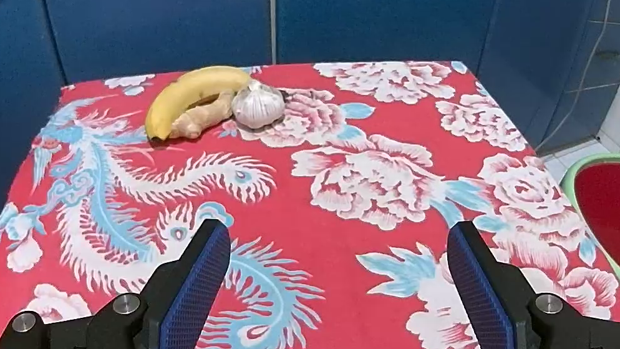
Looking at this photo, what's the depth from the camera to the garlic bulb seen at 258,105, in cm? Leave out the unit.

37.9

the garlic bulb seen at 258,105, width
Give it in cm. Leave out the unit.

5.3

